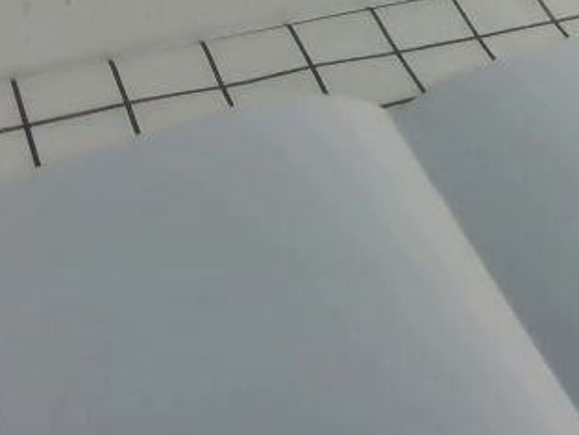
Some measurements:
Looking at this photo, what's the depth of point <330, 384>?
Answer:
430 mm
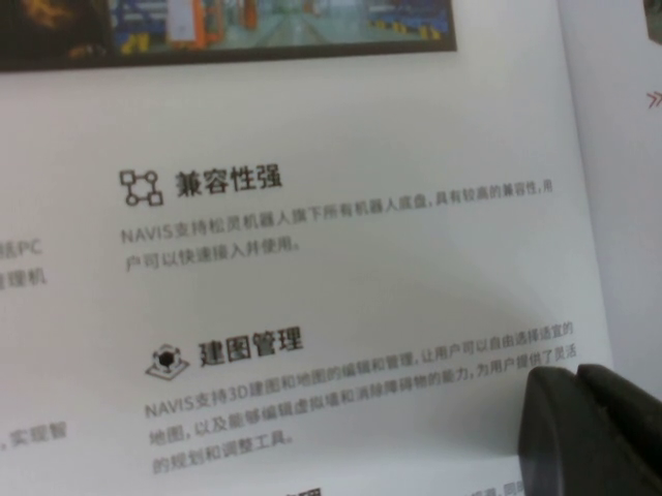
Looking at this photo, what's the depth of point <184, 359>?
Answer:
100 mm
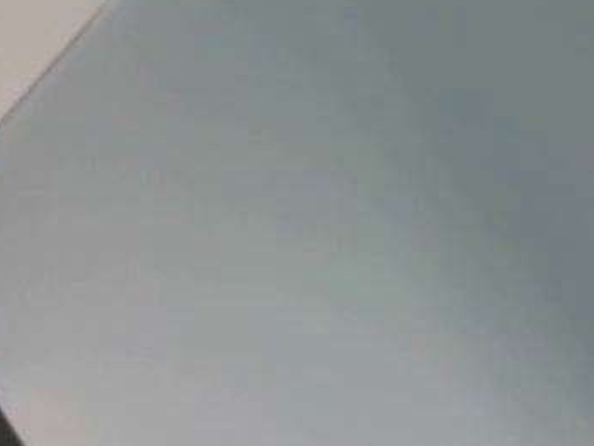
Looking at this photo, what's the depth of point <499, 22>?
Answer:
145 mm
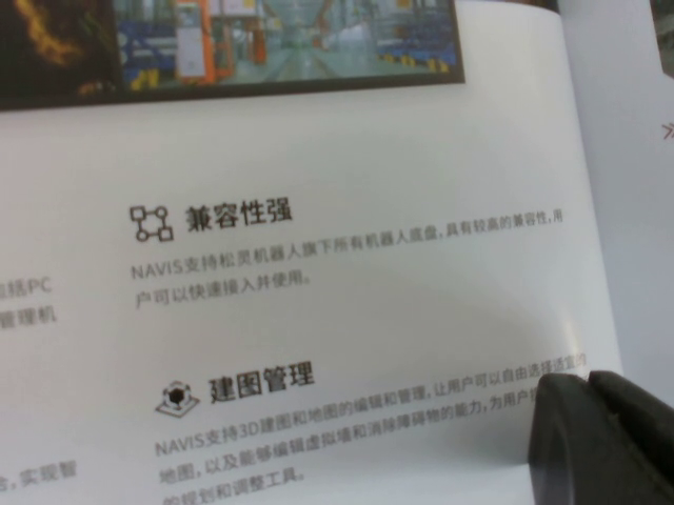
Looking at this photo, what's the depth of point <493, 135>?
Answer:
120 mm
